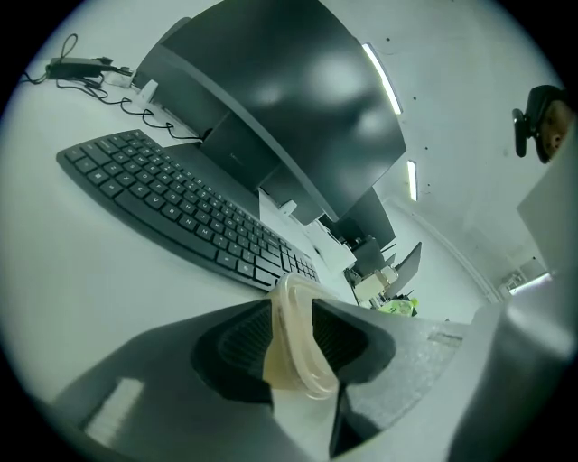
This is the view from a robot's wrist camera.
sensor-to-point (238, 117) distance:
8.8 inches
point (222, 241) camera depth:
5.4 inches
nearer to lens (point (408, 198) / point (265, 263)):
Point (265, 263)
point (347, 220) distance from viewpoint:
33.4 inches
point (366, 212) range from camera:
32.4 inches
